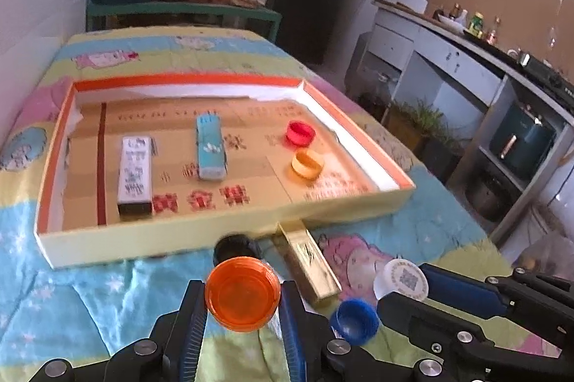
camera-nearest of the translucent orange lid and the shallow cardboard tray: the translucent orange lid
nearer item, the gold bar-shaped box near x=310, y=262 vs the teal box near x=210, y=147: the gold bar-shaped box
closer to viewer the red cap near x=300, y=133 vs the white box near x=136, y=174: the white box
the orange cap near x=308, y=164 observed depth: 28 centimetres
